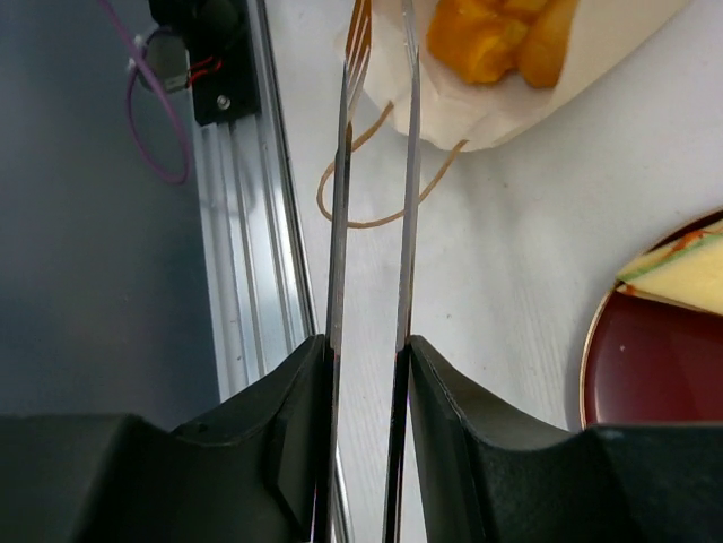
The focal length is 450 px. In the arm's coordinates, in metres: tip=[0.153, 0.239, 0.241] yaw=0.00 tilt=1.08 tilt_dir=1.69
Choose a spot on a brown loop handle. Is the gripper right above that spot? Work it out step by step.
Brown loop handle: pixel (375, 127)
Spot straight below the gripper: (429, 350)
Gap right in the image ≈ -0.044 m
Gap up in the image ≈ 0.206 m
Image right, in the arm's axes = (cos(yaw), sin(yaw)) = (cos(0.00), sin(0.00)) = (1.000, 0.000)
Image up, in the arm's axes = (-sin(yaw), cos(yaw)) = (0.000, 1.000)
Move = gap right · image right + gap up · image up = -0.044 · (1.000, 0.000) + 0.206 · (0.000, 1.000) = (-0.044, 0.206) m
New position = tip + move = (0.153, 0.239) + (-0.044, 0.206) = (0.109, 0.445) m
Length of the move = √((-0.044)² + 0.206²) = 0.211 m
Lined up (within 0.02 m)? 0.211 ≥ 0.02, so no
